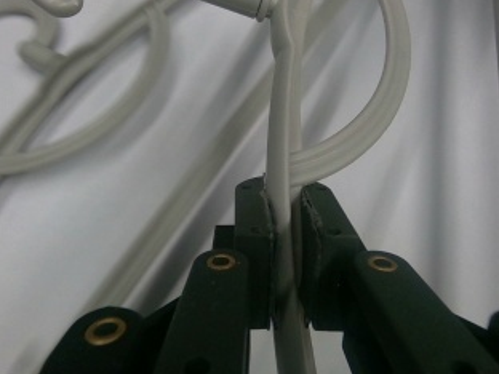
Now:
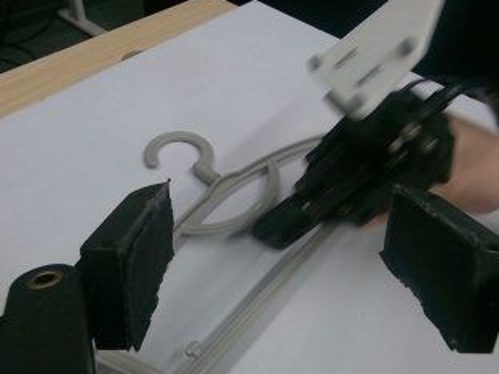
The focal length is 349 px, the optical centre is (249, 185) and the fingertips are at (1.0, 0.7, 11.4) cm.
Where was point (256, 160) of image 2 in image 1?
[122, 16]
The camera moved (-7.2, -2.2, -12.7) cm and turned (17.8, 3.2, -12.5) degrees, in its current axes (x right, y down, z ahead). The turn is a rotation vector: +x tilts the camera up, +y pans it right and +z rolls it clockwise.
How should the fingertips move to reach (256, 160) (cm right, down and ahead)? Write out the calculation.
In image 1: (122, 16)
Lens distortion: small
Corrected for the turn = (122, 16) rotated by (-17.8, -3.2, 12.5) degrees = (139, 111)
Disparity in x = 139 - 256 = -117 px
Pixels from centre = 139 - 249 = -110 px
Depth = (focal length · move right - pixels from centre · move ahead) / disparity = (349 · (-7.2) - (-110) · (-12.7)) / (-117) = (-2512.8 - 1397) / (-117) = -3909.8 / (-117) = 33.4 cm
Right of the camera = (x - centre x) · depth / focal length = (256 - 249) · 33.4 / 349 = 0.7 cm
Down from the camera = (y - centre y) · depth / focal length = (160 - 185) · 33.4 / 349 = -2.4 cm
From the fingertips = (right, down, depth) - fingertips = (0.7, -2.4, 33.4) - (1.0, 0.7, 11.4) = (-0.3, -3.1, 22.0) cm
If I closed now, would that point be between the fingertips? no
